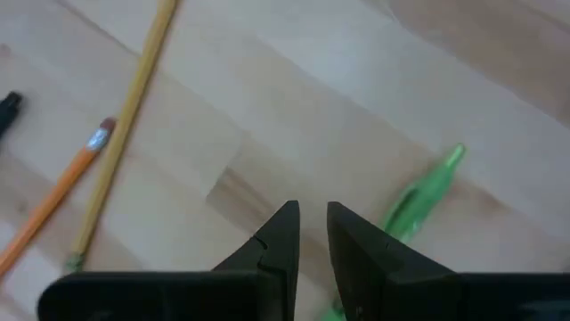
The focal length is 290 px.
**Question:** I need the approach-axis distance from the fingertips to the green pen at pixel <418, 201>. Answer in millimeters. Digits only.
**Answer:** 26

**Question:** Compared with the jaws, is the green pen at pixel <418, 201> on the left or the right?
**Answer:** right

